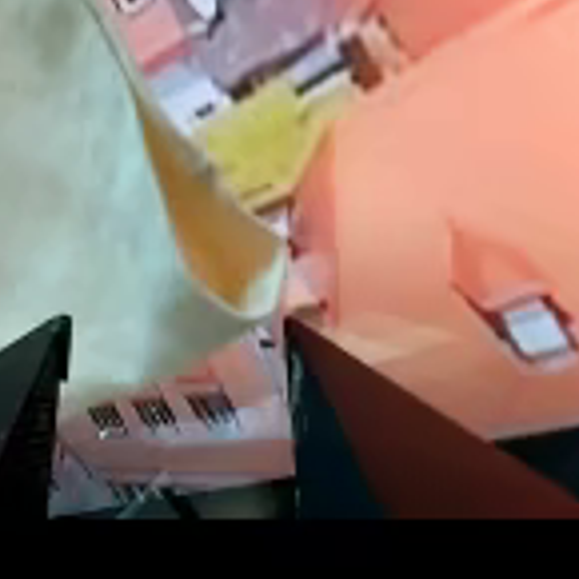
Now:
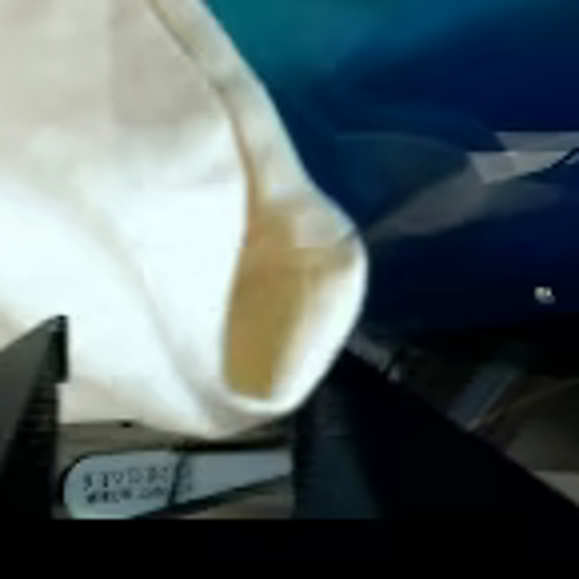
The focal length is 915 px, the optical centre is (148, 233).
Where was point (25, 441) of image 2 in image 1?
on the gripper
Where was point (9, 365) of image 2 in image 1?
on the gripper
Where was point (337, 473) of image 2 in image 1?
on the gripper
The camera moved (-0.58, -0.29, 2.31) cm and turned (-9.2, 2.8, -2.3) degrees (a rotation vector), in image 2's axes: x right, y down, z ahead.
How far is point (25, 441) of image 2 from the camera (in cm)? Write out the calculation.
Match in image 1: it moves with the camera, so can't triangulate
Depth by eye ≈ 13.9 cm
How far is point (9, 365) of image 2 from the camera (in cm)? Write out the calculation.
Match in image 1: it moves with the camera, so can't triangulate
Depth by eye ≈ 14.4 cm
